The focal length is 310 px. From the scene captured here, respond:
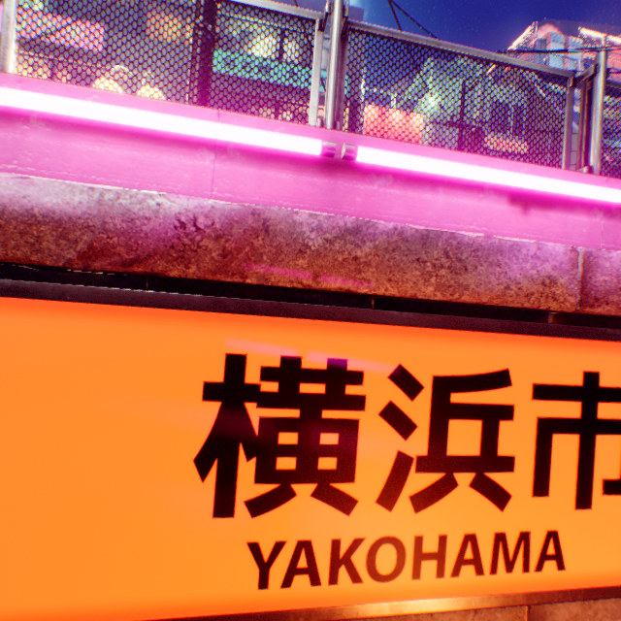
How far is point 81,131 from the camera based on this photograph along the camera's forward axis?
1.89 m

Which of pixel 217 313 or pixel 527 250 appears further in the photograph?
pixel 527 250

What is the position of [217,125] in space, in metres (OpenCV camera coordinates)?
(-0.54, -1.08, 1.82)

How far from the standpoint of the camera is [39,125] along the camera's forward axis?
1.86 m

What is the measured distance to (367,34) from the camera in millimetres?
2717

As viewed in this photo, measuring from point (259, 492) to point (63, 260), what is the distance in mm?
1452

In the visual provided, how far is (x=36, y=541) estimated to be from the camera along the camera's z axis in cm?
143

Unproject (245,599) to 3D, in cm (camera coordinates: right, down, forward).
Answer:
(-33, 147, 158)

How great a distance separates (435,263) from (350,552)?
1625mm

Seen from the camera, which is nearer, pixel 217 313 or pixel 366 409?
pixel 217 313

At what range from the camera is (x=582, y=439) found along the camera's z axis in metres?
1.90

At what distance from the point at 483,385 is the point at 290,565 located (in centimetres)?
143

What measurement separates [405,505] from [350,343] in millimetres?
954

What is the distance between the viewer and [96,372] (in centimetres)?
147

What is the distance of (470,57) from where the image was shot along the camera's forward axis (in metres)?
2.87

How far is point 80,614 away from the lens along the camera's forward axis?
4.79 feet

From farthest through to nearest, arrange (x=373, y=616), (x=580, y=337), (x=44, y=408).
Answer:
1. (x=580, y=337)
2. (x=373, y=616)
3. (x=44, y=408)

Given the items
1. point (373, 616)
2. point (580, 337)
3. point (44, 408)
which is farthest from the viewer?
point (580, 337)

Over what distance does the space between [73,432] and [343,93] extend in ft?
10.0

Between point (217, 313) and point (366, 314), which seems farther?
point (366, 314)

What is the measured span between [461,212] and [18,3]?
11.9 feet

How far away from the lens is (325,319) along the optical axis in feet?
5.42

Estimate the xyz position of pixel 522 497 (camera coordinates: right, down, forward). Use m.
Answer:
(1.25, 1.10, 1.84)
